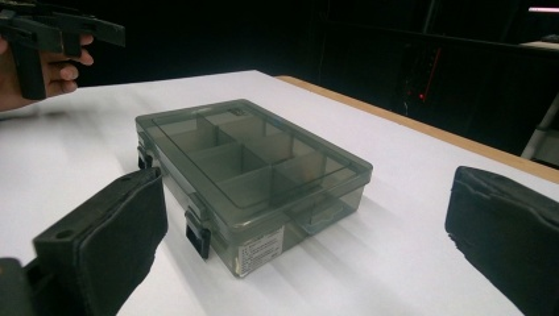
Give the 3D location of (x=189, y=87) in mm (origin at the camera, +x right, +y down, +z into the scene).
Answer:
(-171, -134, 546)

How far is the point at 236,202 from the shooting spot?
0.19m

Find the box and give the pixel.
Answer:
[251, 167]

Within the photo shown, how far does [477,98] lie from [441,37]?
0.56 metres

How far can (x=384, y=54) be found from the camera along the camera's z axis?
151.1 centimetres

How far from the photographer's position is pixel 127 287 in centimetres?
6.7

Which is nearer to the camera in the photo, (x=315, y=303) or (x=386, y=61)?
(x=315, y=303)

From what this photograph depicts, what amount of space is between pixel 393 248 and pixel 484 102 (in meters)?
1.55

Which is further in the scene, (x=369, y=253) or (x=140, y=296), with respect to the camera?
(x=369, y=253)

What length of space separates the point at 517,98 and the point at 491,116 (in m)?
0.14

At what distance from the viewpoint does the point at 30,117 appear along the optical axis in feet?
1.24

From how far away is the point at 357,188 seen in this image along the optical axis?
0.751ft

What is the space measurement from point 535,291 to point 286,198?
0.446ft

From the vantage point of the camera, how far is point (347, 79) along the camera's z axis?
161.8 centimetres

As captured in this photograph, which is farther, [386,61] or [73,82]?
[386,61]

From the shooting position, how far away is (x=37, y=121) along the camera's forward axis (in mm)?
369

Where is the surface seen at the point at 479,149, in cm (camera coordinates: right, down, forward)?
(29.6, -1.3, 42.1)

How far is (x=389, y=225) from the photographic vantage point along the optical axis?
24.4cm
